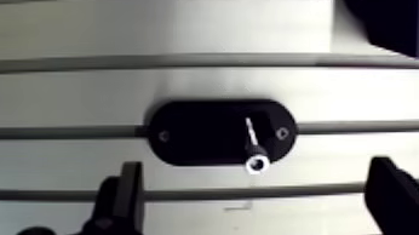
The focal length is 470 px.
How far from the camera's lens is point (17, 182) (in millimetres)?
329

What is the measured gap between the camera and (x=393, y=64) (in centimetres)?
33.5

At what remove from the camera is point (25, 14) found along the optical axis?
11.75 inches

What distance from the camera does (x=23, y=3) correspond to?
296mm

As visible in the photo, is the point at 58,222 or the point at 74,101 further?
the point at 58,222

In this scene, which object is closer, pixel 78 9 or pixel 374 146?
pixel 78 9

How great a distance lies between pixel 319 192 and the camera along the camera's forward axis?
0.356 meters

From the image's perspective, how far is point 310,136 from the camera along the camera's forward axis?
0.340m

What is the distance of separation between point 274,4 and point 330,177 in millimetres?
138

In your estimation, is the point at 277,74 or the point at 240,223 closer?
the point at 277,74

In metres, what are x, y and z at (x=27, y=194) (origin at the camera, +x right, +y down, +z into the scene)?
(-0.141, 0.060, 0.339)

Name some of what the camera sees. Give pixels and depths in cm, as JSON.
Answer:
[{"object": "oval holder", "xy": [191, 132], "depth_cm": 31.8}, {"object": "bolt", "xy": [252, 143], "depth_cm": 29.8}]

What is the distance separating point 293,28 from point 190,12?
72 millimetres

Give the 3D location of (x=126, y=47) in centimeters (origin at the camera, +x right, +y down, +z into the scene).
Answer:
(-5.6, -4.7, 31.1)

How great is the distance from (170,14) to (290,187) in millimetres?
158

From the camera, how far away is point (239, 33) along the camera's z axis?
31.5cm

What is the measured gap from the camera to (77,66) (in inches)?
12.52

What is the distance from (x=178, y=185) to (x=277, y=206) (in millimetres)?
79
